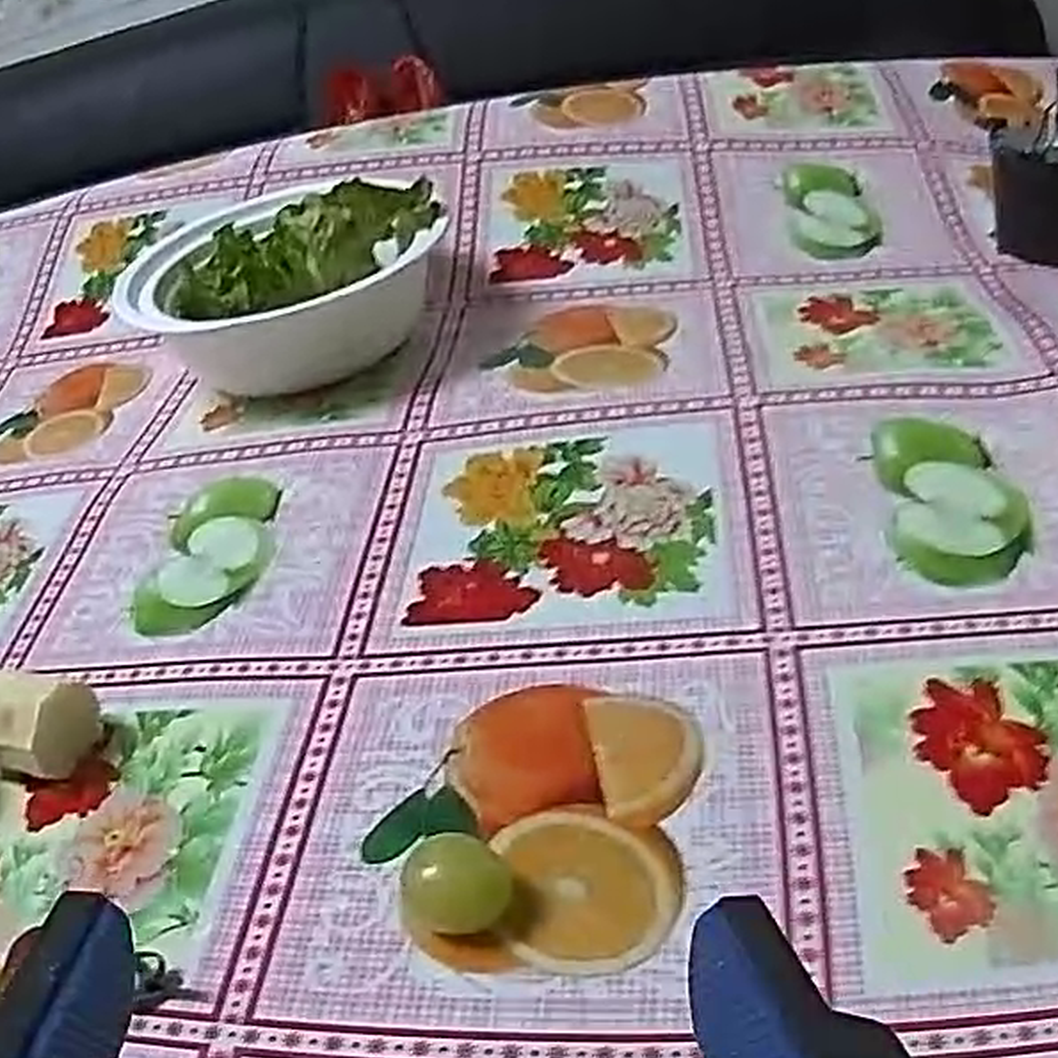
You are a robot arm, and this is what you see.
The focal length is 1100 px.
Query: Packing a shelf left to right in the order shown in the photo, does the green grape at (450, 884) go in after or before the orange at (648, 749)?
Result: before
Query: With x increasing rightward in the image, would sorting the list [the orange at (648, 749), the green grape at (450, 884)] by descending x leave it unchanged?
Result: yes
Query: Should the camera pan left to bring the white bowl at (292, 347) to the centre of the shot?
Result: yes
